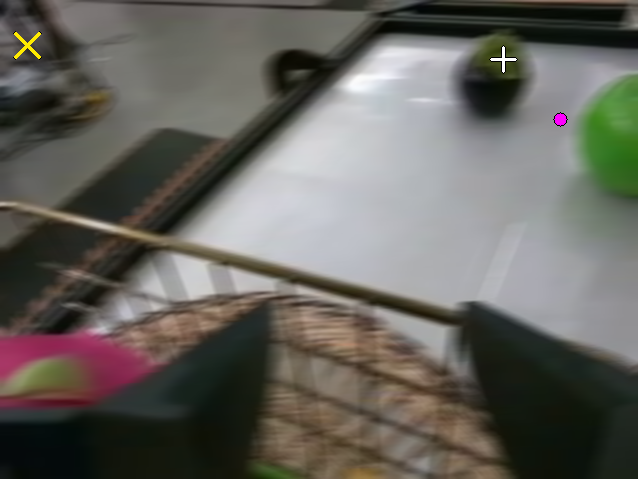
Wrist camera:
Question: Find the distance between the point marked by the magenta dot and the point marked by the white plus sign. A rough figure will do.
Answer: It's about 0.08 metres.

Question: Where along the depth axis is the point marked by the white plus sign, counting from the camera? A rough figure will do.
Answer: Somewhere near 0.35 metres.

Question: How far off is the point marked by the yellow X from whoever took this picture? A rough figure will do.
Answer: The depth is 2.81 metres.

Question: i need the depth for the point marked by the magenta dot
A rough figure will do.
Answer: It's about 0.37 metres away.

